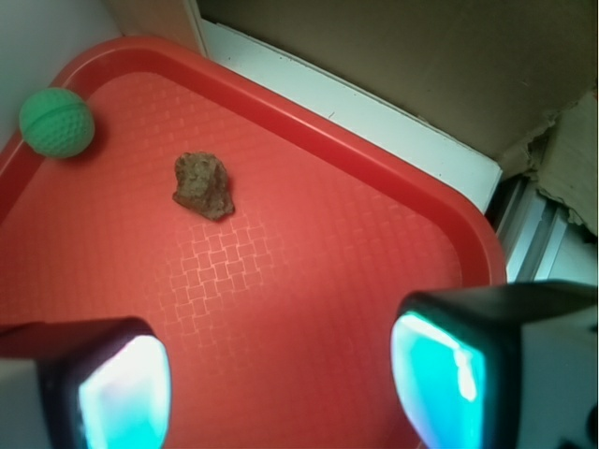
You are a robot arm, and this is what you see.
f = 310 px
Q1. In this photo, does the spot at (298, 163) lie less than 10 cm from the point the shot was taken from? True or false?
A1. false

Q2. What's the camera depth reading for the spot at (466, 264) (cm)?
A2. The spot at (466, 264) sits about 17.7 cm away.

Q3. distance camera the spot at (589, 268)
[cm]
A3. About 18.6 cm.

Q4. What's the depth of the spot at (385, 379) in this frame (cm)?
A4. That's 17.2 cm.

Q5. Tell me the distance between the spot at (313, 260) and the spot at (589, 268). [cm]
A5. About 18.8 cm.

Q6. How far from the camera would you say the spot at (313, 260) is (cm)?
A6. It's roughly 18.3 cm from the lens.

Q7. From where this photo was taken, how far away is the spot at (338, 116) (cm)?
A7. Roughly 20.3 cm.

